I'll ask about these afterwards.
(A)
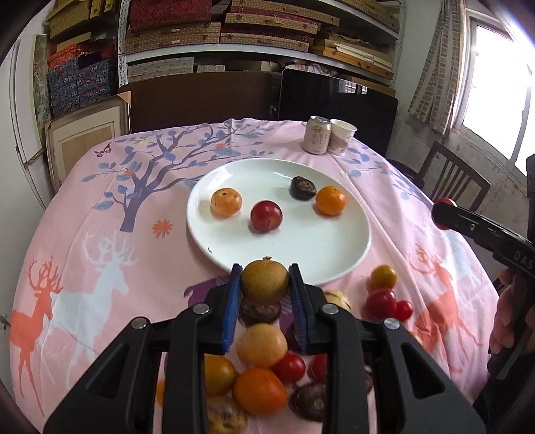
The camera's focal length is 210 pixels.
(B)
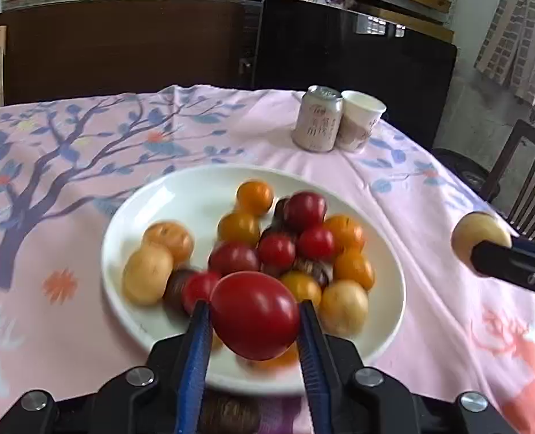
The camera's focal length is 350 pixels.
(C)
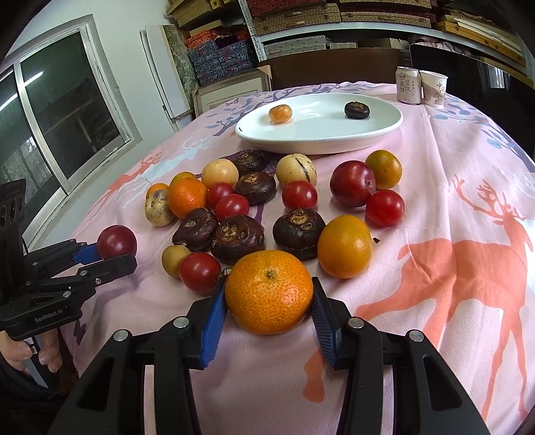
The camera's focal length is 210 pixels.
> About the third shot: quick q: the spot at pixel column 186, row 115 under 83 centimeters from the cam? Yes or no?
no
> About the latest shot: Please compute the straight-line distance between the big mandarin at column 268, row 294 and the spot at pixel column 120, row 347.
6.8 centimeters
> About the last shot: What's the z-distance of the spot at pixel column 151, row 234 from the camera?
22.3 centimeters
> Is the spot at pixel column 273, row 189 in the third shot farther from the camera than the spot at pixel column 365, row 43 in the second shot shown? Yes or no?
no
